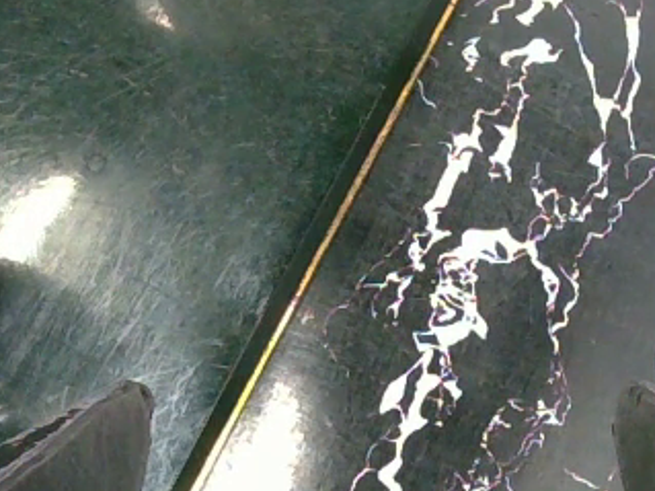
Question: point column 25, row 74 further from lens than point column 641, row 457
(yes/no)
Answer: yes

Question: Please give distance of point column 598, row 70 from point column 454, row 300. Report lengths in inches. Round it.
Answer: approximately 4 in

Question: Taking depth into account, what's the distance between point column 239, row 319 and point column 641, row 457 (inches)? Round it.
Answer: approximately 8 in

